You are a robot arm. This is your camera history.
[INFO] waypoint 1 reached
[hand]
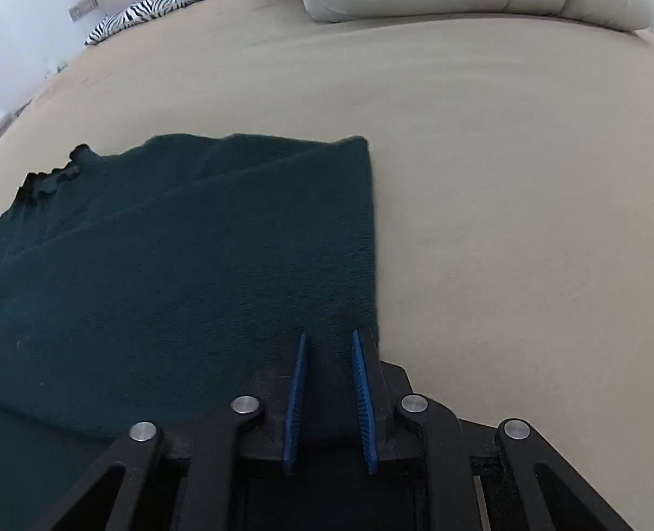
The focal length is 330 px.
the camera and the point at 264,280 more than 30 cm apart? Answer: No
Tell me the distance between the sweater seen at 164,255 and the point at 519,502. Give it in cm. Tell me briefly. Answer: Around 16.9 cm, point to point.
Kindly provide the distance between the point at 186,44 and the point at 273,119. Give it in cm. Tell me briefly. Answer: About 36.8 cm, straight-line.
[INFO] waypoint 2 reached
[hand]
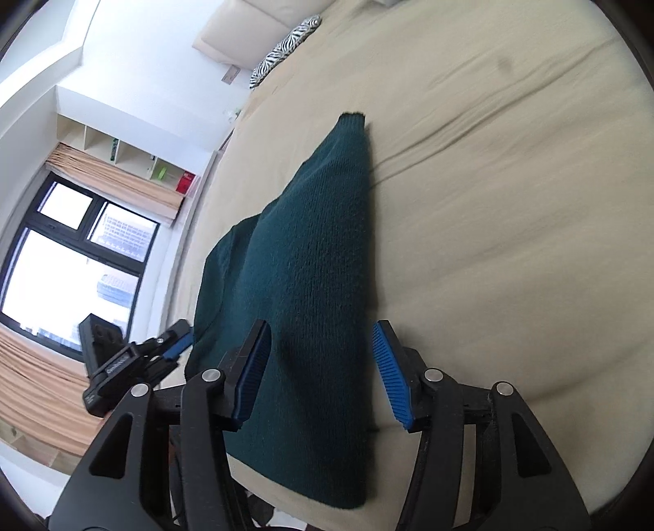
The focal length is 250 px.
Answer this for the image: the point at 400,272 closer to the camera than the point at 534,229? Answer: No
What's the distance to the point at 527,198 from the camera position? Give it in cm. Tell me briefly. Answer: 9.0 cm or so.
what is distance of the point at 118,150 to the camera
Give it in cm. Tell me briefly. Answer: Looks like 156.4 cm.
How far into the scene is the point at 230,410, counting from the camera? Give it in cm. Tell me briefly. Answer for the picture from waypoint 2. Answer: Roughly 6.5 cm.
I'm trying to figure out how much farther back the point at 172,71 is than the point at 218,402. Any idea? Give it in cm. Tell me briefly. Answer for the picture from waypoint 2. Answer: Looks like 122.5 cm.
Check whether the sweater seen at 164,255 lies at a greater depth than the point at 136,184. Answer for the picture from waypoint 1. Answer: No
